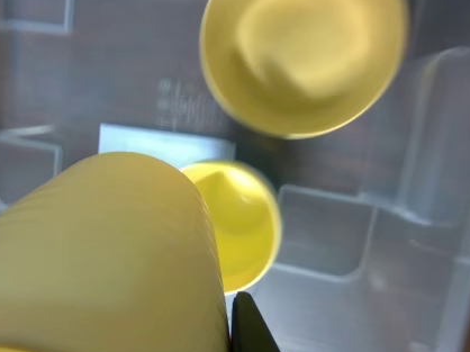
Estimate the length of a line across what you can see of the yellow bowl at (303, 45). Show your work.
True span ≈ 11.6 cm
Edge pixels: (201, 62), (399, 62)
Span in the image = 399 - 201 = 198 px
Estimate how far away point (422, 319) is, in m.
0.29
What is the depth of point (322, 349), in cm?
31.5
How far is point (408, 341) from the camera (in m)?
0.30
